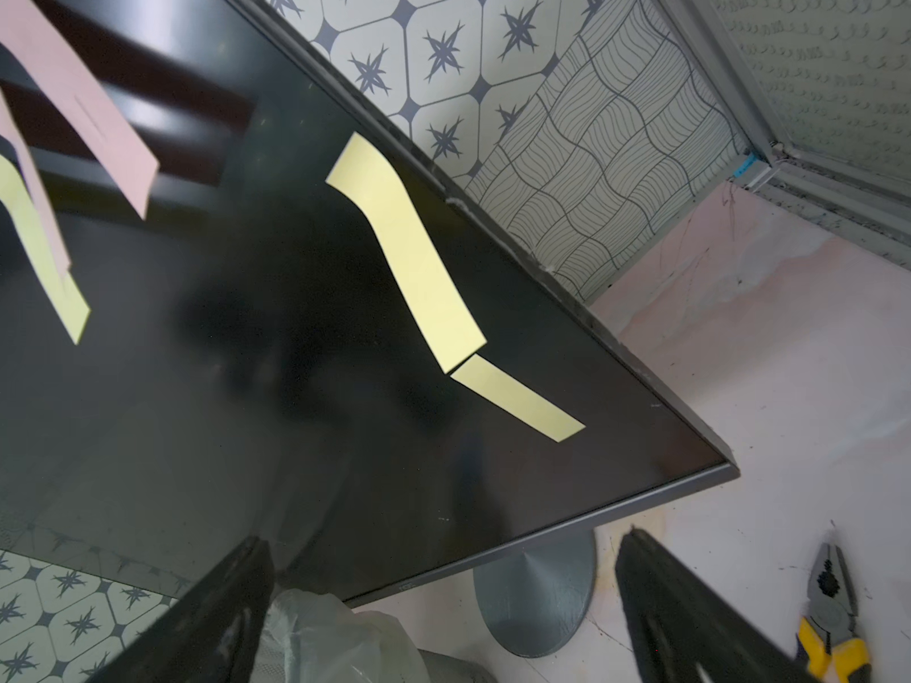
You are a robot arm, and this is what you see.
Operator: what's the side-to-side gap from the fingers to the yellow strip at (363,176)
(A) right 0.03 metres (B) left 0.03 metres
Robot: B
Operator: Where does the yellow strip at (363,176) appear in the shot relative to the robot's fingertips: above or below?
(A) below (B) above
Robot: B
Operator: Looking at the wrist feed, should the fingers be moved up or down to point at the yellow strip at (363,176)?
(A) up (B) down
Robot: A
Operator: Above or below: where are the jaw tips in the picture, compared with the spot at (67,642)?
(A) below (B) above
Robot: B
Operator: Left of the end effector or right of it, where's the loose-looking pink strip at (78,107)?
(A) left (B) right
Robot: A
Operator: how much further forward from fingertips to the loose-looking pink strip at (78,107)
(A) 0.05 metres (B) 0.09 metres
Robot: A
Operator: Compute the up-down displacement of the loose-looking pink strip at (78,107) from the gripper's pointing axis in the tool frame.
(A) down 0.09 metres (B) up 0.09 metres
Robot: B
